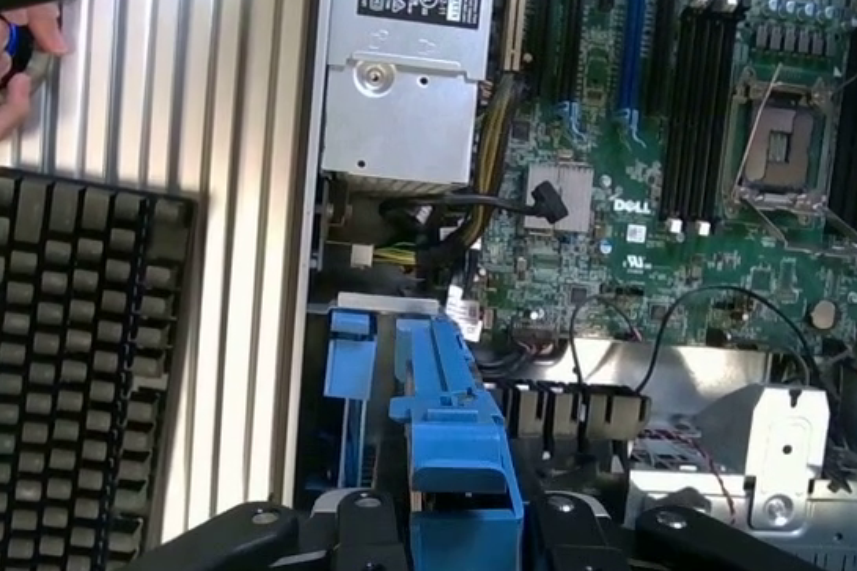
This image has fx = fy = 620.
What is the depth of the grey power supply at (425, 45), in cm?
25.7
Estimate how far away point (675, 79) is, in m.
0.418
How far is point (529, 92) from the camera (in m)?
0.406
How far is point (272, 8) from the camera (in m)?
0.410
